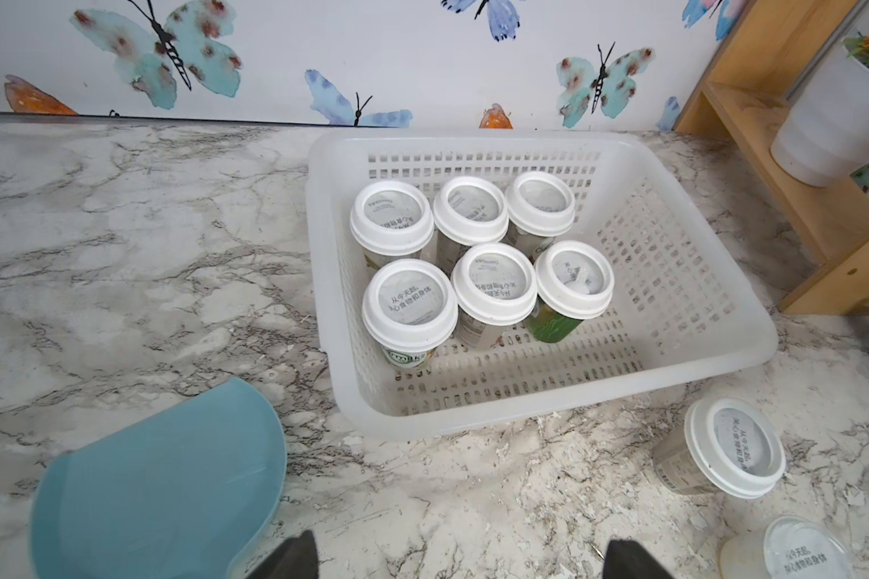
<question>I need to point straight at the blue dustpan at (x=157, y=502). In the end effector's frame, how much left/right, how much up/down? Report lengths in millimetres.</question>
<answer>209 mm to the left, 125 mm down</answer>
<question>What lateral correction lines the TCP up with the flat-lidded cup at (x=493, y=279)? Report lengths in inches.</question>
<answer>1.1 in to the right</answer>
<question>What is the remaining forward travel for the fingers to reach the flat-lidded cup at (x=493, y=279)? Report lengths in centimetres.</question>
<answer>23.5 cm</answer>
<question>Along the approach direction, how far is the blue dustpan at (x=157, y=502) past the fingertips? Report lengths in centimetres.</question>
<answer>12.6 cm</answer>
